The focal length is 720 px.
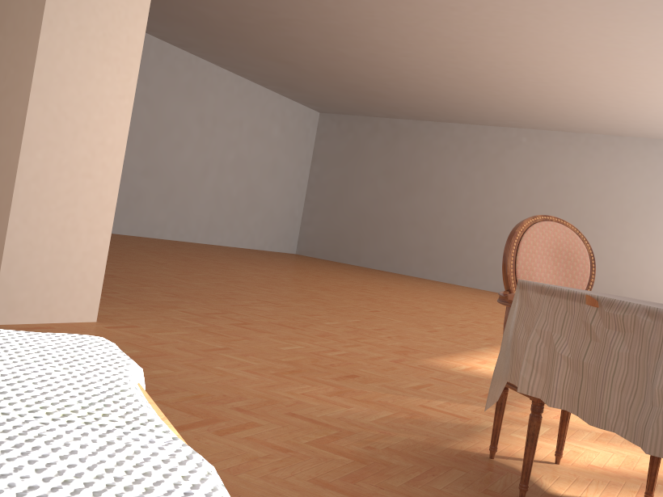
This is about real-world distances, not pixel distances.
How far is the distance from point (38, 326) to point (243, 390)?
4.34 feet

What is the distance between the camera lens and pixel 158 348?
364 centimetres

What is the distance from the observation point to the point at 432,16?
33.1ft

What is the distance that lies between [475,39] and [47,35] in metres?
8.35

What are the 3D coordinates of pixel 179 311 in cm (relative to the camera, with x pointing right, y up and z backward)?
(-107, -44, -507)

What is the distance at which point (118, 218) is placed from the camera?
14.3m

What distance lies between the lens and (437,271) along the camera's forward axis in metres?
17.9

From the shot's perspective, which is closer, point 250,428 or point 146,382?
point 250,428

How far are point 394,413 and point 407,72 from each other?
11.3 metres

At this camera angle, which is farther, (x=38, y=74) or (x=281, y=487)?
(x=38, y=74)

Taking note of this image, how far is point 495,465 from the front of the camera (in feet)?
8.40

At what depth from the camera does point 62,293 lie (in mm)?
3876

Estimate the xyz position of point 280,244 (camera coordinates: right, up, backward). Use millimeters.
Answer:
(-1378, 110, -19326)

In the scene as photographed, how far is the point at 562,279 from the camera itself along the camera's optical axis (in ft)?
8.85

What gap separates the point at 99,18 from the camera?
3.79 m

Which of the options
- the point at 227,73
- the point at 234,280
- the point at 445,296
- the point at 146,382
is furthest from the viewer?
the point at 227,73

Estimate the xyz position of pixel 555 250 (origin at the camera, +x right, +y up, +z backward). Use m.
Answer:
(0.85, -0.01, -2.70)

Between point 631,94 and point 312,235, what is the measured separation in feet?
31.8

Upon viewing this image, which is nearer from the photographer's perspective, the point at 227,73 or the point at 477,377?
the point at 477,377

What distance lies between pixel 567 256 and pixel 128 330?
7.99ft

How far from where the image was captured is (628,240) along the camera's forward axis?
621 inches

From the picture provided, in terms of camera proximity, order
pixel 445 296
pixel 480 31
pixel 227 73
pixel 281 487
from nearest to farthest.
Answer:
pixel 281 487
pixel 480 31
pixel 445 296
pixel 227 73

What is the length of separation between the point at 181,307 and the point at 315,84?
11.7m
